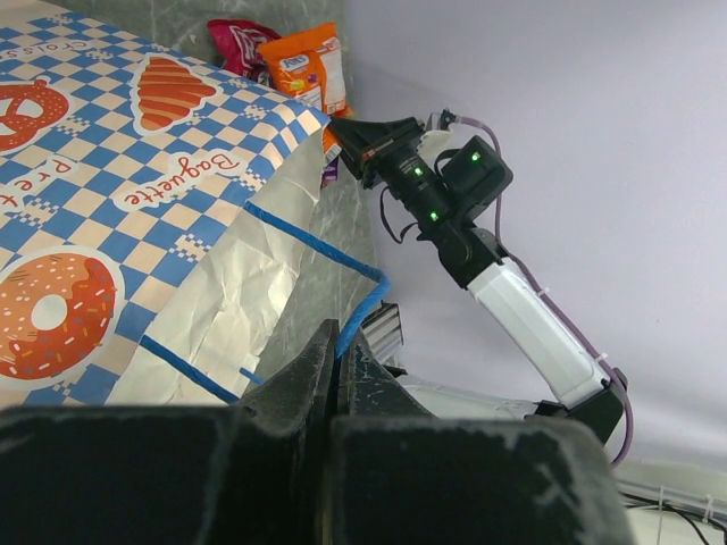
(1) Depth reading at the spot at pixel 28,162, in centimeters? Reply in plain English.
Solution: 19.8cm.
(2) distance from the spot at pixel 633,36 to the spot at pixel 28,162, in centimeters? Reply in plain English.
Solution: 72.2cm or so.
(3) Checking: how far is the spot at pixel 548,237 from my camera right now, in centimeters? Reply in plain English.
Solution: That's 75.3cm.
(4) Depth check: is the spot at pixel 384,317 in front of the spot at pixel 107,60 from the camera's point of view?
Solution: No
(5) camera to the spot at pixel 437,144 distance pls
Report lengths in centimeters. Reply in plain English.
Solution: Its depth is about 60.7cm.
(6) Which is more close to camera, the spot at pixel 679,494 or the spot at pixel 633,36? Reply in plain English.
Solution: The spot at pixel 633,36 sits closer.
(7) Estimate the true distance between the spot at pixel 384,317 and the spot at pixel 679,494. Report lengths in centimeters. Reply in plain English.
Solution: Best guess: 58.3cm.
